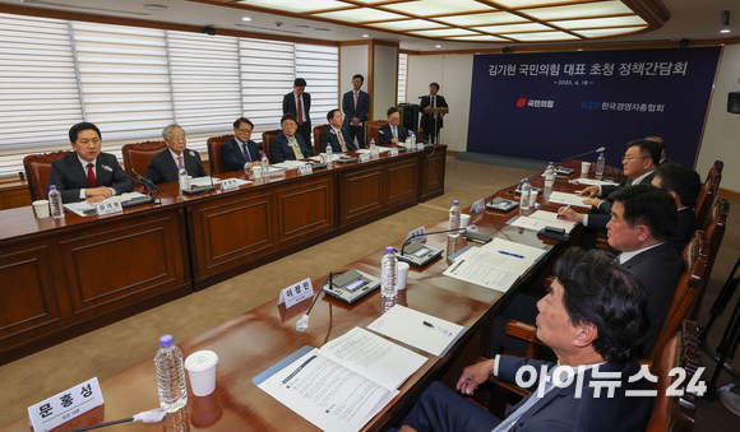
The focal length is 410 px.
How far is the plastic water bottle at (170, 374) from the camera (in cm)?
112.7
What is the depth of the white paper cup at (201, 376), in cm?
115.6
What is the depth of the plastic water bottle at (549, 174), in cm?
384.1
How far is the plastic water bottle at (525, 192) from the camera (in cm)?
311.3
